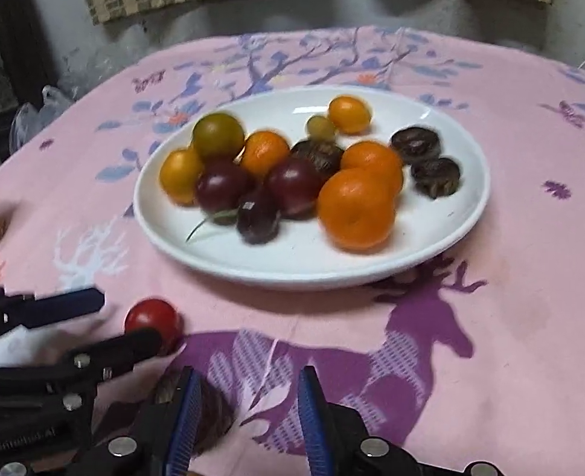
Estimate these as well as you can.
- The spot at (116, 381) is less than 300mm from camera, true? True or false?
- True
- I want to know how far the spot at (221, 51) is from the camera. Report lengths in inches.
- I'd say 22.9in.
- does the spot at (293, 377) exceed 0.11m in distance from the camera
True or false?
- True
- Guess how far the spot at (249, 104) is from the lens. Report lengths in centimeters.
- Close to 35.0cm.
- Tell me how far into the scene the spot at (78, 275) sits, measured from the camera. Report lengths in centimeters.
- The camera is 24.7cm from the spot at (78, 275).
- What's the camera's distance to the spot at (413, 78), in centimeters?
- 41.7cm or so.
